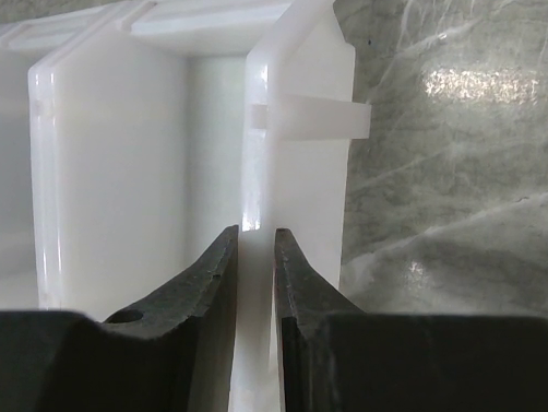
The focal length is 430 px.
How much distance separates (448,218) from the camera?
17.1 centimetres

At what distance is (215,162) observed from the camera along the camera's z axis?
0.757 ft

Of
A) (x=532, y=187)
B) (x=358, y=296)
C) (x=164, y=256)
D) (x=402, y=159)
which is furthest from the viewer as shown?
(x=164, y=256)

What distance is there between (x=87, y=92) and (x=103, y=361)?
17.2 cm

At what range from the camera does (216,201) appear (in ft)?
0.769

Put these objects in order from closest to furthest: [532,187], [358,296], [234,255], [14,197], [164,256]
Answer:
[234,255] < [532,187] < [358,296] < [164,256] < [14,197]

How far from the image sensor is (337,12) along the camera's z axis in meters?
0.184

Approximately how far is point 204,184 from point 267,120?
12.2cm

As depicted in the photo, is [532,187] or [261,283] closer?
[261,283]

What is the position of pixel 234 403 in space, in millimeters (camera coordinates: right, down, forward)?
(-13, 63, 138)

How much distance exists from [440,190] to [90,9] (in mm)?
201

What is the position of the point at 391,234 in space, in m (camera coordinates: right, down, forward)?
(0.050, 0.012, 0.185)

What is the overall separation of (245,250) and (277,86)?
0.049 metres

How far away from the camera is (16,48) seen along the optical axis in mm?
254

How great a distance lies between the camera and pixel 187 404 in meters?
0.063

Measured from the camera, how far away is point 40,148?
0.181 meters

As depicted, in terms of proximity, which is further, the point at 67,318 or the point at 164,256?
the point at 164,256

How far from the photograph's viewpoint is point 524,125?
0.151 metres

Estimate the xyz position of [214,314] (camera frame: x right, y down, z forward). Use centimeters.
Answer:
(-1.2, 2.1, 8.4)

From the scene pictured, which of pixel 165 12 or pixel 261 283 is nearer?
pixel 261 283

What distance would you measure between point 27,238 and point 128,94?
157mm

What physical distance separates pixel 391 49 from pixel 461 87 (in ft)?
0.107

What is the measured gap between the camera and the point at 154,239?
0.758 ft
